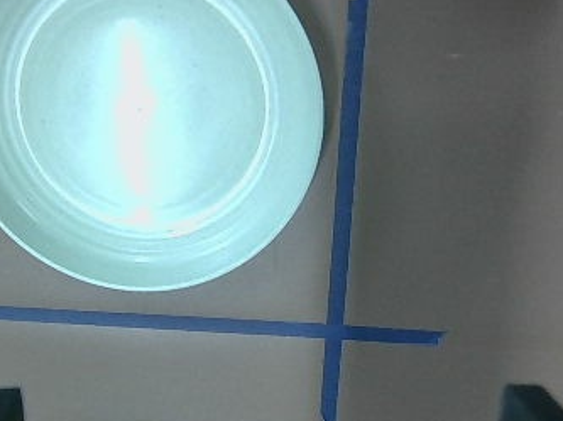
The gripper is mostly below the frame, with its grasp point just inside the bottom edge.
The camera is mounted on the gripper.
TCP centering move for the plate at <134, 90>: 5.4 cm to the left, 4.9 cm up
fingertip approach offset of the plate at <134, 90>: 27.6 cm
